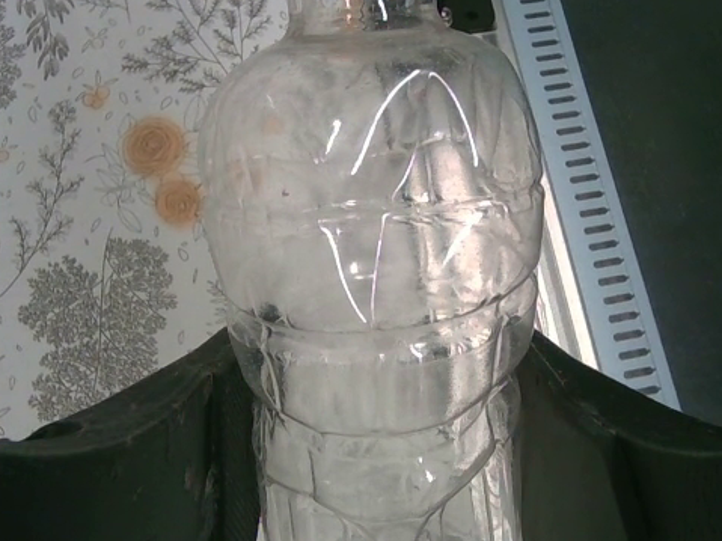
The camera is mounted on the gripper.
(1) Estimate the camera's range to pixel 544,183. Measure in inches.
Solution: The camera is 14.4 in from pixel 544,183.
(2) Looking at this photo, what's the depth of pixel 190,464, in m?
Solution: It's about 0.088 m away.
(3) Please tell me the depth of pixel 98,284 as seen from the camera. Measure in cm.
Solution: Approximately 35.2 cm.
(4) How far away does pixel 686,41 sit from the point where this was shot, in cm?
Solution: 38.6 cm, roughly.
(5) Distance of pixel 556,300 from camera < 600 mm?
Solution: yes
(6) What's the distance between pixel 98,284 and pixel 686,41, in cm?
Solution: Roughly 41.2 cm.
